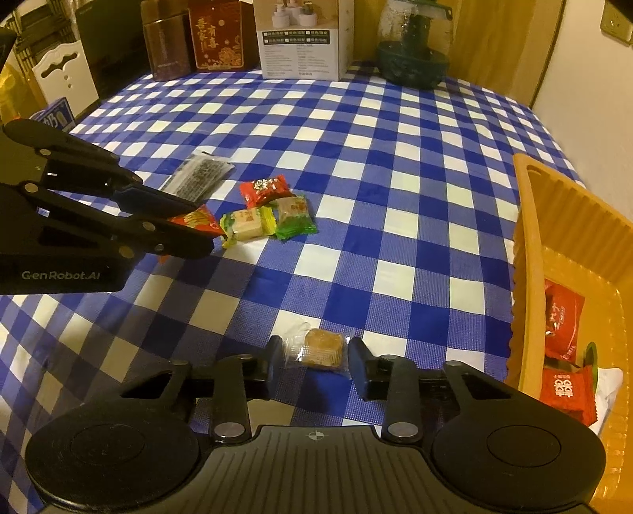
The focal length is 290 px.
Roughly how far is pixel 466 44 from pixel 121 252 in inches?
24.49

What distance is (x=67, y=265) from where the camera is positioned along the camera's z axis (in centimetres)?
7.6

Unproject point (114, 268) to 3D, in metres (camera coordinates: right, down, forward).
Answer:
(-0.076, -0.002, 0.094)

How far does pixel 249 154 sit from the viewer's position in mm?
284

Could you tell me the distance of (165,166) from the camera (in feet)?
0.92

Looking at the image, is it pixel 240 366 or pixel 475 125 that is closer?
pixel 240 366

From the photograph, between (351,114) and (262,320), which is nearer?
(262,320)

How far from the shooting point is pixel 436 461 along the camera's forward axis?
0.05 m

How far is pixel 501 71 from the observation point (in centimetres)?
39.3

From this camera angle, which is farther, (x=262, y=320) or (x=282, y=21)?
(x=282, y=21)

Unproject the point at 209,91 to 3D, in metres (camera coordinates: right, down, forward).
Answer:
(-0.170, -0.294, 0.393)

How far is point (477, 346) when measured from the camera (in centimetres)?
16.9

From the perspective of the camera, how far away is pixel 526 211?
0.15 m

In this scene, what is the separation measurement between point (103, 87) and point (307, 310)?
1086 millimetres

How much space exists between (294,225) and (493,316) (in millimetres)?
160

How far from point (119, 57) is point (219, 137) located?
2.599 ft

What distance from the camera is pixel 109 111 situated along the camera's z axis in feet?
1.27

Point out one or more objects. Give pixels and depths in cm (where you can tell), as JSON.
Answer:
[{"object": "dark sesame bar", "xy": [199, 178], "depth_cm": 24.0}, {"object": "clear-wrapped brown cake", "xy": [321, 348]}]
